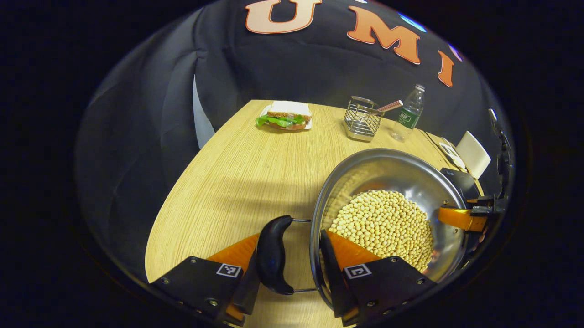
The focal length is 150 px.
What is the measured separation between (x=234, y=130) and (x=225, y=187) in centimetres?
19.0

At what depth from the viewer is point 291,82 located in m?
0.51

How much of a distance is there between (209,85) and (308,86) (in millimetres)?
446

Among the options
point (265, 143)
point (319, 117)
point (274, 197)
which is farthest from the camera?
point (319, 117)

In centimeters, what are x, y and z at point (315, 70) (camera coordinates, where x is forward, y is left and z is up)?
(45.6, -9.4, 43.4)

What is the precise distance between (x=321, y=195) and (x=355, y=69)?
1.933ft

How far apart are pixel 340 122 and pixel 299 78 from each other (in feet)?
0.98

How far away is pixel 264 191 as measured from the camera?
21.2 centimetres

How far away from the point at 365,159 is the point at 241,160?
206 mm

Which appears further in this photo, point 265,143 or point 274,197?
point 265,143

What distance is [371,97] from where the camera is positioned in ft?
1.63

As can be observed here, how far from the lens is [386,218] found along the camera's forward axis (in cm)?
16.8

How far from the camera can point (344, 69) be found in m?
0.43

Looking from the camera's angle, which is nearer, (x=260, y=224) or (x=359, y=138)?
(x=260, y=224)

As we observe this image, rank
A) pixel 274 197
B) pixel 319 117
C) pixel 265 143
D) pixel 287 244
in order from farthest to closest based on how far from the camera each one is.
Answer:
pixel 319 117, pixel 265 143, pixel 274 197, pixel 287 244

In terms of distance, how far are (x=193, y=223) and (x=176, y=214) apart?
40 millimetres

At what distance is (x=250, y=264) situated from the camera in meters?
0.07

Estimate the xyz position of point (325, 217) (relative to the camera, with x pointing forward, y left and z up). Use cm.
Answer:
(15.3, -3.8, -6.5)

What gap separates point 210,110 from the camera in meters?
0.59

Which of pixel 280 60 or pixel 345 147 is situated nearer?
pixel 345 147

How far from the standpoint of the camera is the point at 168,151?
0.48 metres

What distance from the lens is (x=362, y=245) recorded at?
0.14m

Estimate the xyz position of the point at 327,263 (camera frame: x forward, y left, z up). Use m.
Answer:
(0.079, -0.025, -0.077)
